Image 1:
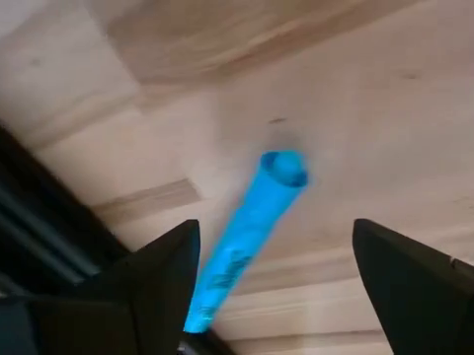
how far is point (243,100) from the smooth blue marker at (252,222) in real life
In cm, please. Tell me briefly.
The 3D distance between the smooth blue marker at (252,222) and point (243,100) comes to 4.2 cm.
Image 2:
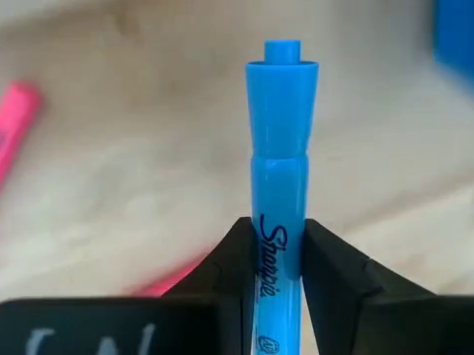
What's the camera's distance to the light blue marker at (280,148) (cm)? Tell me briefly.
Looking through the camera, the light blue marker at (280,148) is about 8.0 cm away.
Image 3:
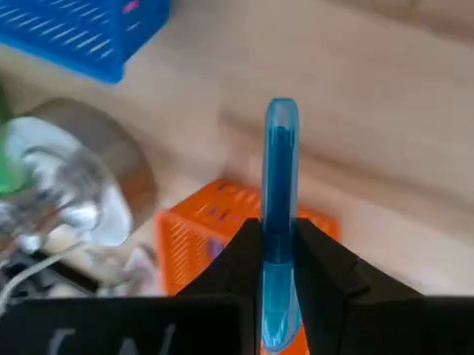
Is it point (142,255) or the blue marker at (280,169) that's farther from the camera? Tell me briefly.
Of point (142,255) and the blue marker at (280,169), the one sitting further away is point (142,255).
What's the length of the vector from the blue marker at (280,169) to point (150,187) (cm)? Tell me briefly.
The segment joining the blue marker at (280,169) and point (150,187) has a length of 18.3 cm.
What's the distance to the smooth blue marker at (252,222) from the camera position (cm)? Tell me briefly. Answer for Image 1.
The smooth blue marker at (252,222) is at a depth of 11.3 cm.
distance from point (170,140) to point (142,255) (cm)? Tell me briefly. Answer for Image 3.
Between point (170,140) and point (142,255), the distance is 15.1 cm.
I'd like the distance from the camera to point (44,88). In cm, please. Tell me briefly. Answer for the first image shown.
Point (44,88) has a depth from the camera of 10.6 cm.
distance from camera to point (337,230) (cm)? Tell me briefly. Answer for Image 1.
The estimated depth of point (337,230) from the camera is 12.9 cm.
